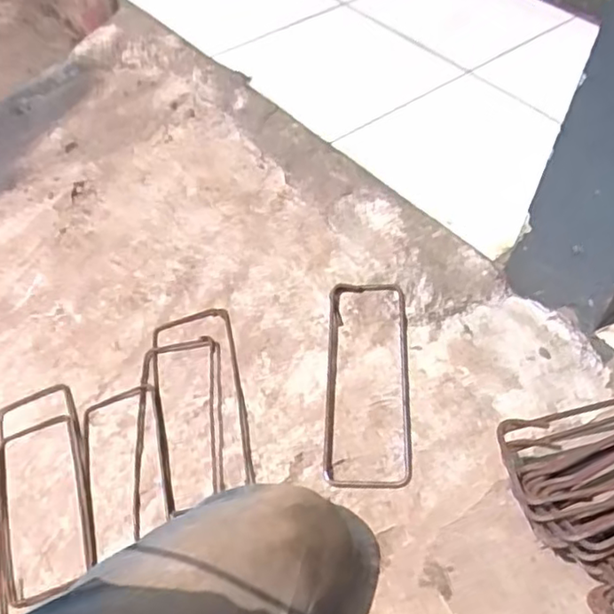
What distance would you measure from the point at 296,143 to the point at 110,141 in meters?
0.305

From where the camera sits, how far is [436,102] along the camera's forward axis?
1.007 meters

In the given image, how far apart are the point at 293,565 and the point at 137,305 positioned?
0.451 meters

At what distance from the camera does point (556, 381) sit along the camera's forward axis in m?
0.710

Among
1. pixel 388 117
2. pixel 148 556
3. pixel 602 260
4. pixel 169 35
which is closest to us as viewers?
pixel 148 556

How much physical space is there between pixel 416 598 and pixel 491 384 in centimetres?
24.0

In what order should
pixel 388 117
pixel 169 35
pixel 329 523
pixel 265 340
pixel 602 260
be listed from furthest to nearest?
1. pixel 169 35
2. pixel 388 117
3. pixel 265 340
4. pixel 602 260
5. pixel 329 523

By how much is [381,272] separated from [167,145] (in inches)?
16.40

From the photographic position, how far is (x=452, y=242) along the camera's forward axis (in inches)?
31.49

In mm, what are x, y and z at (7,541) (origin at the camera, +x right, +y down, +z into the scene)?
(-351, 275, 753)

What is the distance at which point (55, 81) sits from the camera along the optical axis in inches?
44.29

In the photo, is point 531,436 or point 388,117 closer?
point 531,436

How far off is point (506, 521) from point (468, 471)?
0.203 ft

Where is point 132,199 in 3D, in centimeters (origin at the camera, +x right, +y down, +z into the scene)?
(-26.1, -16.1, 96.1)

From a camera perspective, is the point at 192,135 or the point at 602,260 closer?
the point at 602,260

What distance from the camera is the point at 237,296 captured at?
2.755ft

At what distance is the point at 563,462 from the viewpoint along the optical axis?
0.631 metres

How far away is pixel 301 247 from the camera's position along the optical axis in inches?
33.42

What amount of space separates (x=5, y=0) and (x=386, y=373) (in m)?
1.426

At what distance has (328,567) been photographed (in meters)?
0.563

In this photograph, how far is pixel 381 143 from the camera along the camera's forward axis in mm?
967

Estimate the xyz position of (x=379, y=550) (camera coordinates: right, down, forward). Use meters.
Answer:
(0.074, 0.250, 0.660)

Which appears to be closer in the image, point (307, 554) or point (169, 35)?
point (307, 554)
